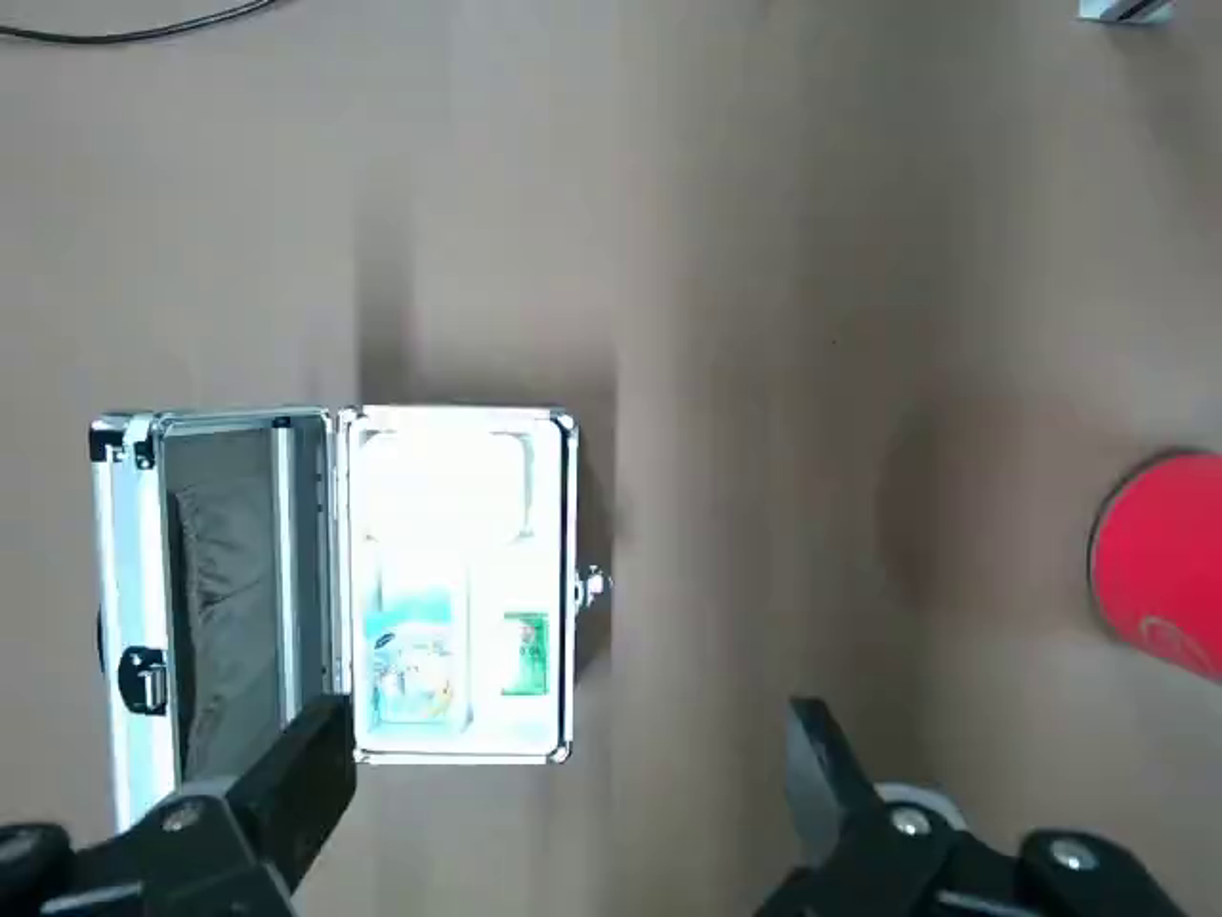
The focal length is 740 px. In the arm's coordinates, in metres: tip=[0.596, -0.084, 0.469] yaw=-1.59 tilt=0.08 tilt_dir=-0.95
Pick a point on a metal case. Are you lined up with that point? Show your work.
Metal case: at (379, 554)
Spot straight below the gripper: (576, 502)
Error right in the image ≈ -0.145 m
Error up in the image ≈ -0.041 m
Image right, in the arm's axes = (cos(yaw), sin(yaw)) = (cos(-1.59), sin(-1.59)) = (-0.019, -1.000)
Image up, in the arm's axes = (-sin(yaw), cos(yaw)) = (1.000, -0.019)
Move = error right × image right + error up × image up = -0.145 × (-0.019, -1.000) + (-0.041) × (1.000, -0.019) = (-0.038, 0.146) m
Goal = tip + move = (0.596, -0.084) + (-0.038, 0.146) = (0.558, 0.062) m
Distance to move = √((-0.038)² + 0.146²) = 0.151 m
Lined up (within 0.02 m)? 0.151 ≥ 0.02, so no
